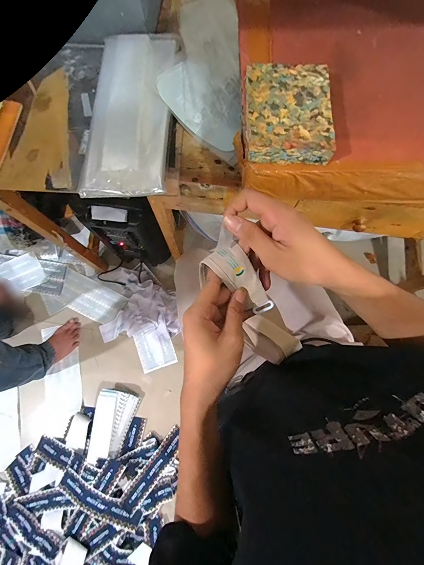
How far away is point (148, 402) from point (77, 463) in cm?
32.4

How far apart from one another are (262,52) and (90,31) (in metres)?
0.412

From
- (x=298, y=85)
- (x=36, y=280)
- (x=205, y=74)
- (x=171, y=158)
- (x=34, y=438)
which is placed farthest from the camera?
(x=36, y=280)

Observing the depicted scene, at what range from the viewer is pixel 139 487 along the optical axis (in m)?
1.043

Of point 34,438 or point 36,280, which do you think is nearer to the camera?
point 34,438

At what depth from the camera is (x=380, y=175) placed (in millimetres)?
368

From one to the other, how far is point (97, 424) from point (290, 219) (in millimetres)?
1135

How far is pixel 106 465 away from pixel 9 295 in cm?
81.3

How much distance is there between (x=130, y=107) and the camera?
0.510 m

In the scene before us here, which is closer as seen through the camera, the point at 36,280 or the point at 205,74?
the point at 205,74

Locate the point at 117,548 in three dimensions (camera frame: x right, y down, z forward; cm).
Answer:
(-33.7, 95.3, 96.8)

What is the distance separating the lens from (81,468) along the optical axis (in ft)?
3.318

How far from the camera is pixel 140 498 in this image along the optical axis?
1.032 meters

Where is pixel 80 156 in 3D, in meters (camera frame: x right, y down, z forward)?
(-0.254, -0.242, 0.521)

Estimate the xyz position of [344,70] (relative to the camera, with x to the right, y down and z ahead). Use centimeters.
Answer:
(19.7, -31.6, 40.3)

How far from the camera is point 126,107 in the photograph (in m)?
0.510

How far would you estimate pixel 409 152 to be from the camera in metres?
0.363

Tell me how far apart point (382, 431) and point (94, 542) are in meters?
1.261

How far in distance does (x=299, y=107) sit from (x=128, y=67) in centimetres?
38.4

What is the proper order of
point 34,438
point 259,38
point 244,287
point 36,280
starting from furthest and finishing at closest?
point 36,280 → point 34,438 → point 259,38 → point 244,287

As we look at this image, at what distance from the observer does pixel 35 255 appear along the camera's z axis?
1219 millimetres

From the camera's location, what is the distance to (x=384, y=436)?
0.632 ft

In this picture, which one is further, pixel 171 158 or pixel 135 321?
pixel 135 321
